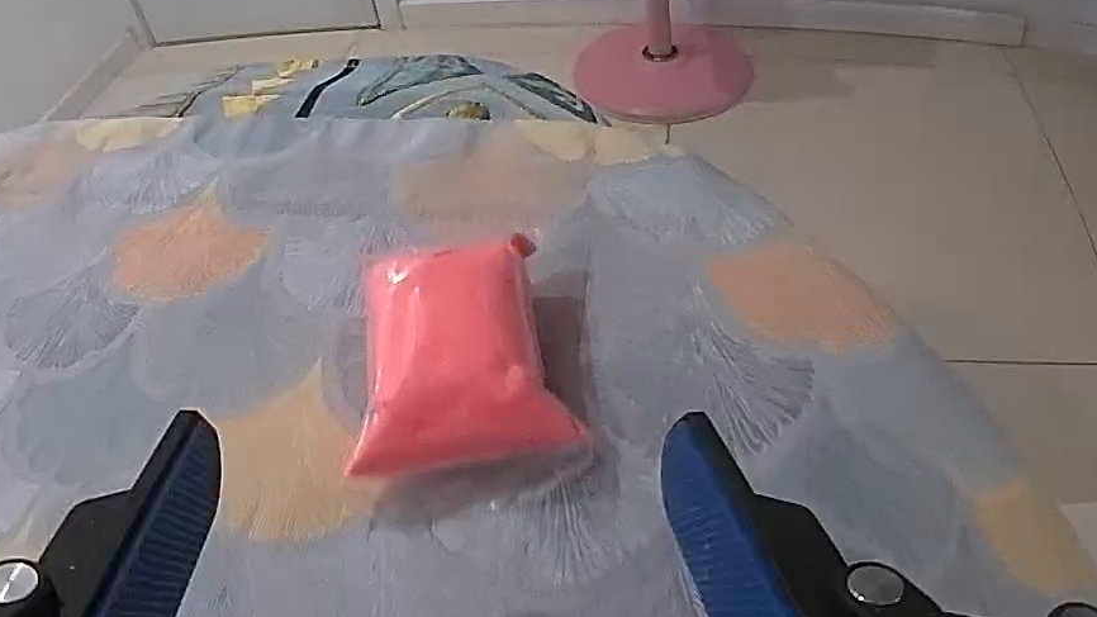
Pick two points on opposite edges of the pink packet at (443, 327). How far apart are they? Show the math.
True span ≈ 5.3 cm
Opposite edges: (430, 249), (469, 469)
Apparent span = √((469 − 430)² + (469 − 249)²) = 223 px
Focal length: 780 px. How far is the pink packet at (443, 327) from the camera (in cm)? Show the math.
Distance = focal length × true span ÷ apparent span = 780 × 5.3 ÷ 223 = 18.5 cm
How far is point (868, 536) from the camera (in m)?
0.141
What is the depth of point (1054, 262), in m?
1.003
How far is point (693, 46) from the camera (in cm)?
157.1
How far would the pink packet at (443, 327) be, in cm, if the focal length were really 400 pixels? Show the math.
Distance = focal length × true span ÷ apparent span = 400 × 5.3 ÷ 223 = 9.5 cm
